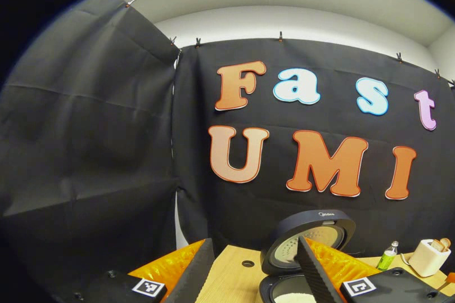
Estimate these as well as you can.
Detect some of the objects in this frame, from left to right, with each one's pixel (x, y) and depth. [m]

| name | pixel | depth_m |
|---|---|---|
| brown letter | [221, 136] | 0.945 |
| brown letter | [234, 78] | 0.894 |
| blue letter | [303, 90] | 0.814 |
| brown letter | [313, 154] | 0.809 |
| blue letter | [373, 93] | 0.716 |
| green bottle | [385, 261] | 0.487 |
| brown letter | [404, 155] | 0.688 |

